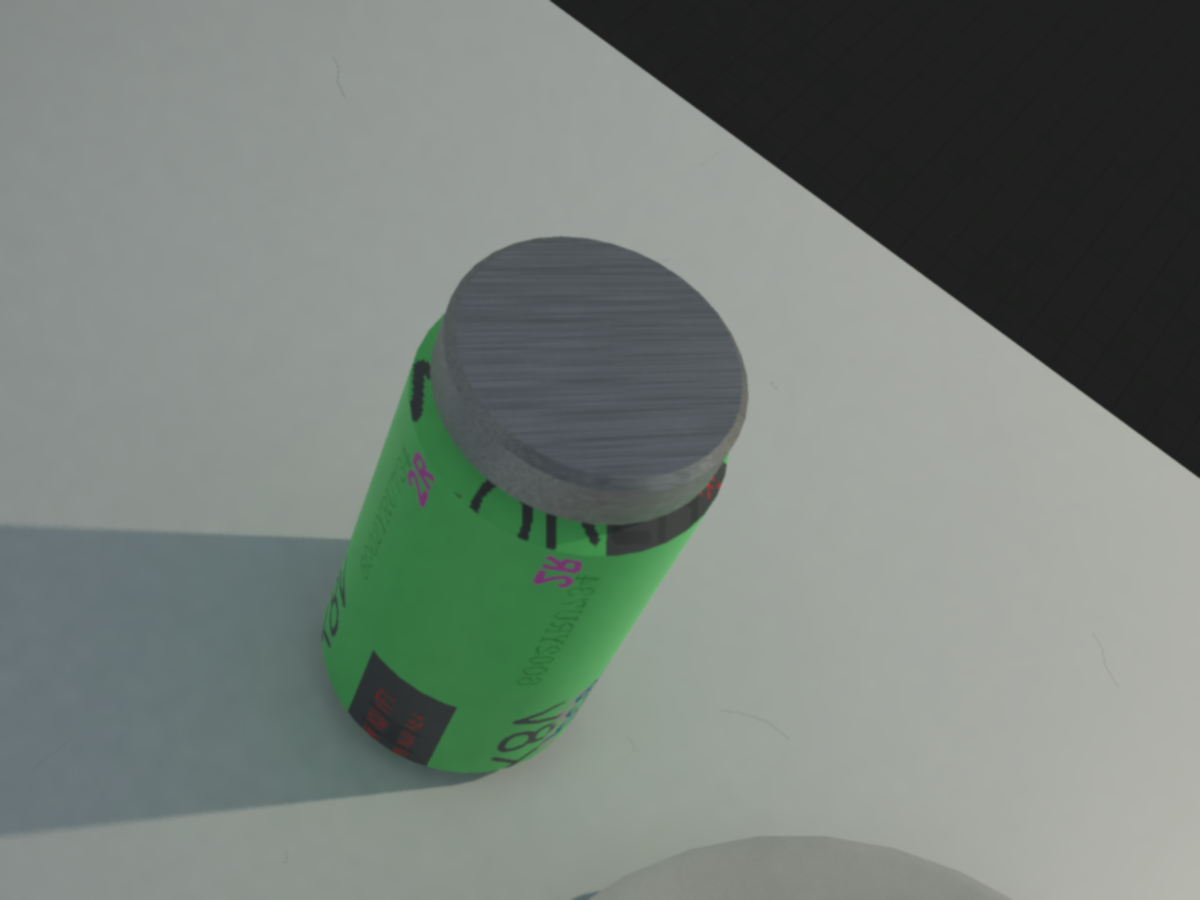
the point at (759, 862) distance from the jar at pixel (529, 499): 0.129 meters
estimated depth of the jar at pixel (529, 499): 0.316 meters
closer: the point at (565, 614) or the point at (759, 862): The point at (565, 614)
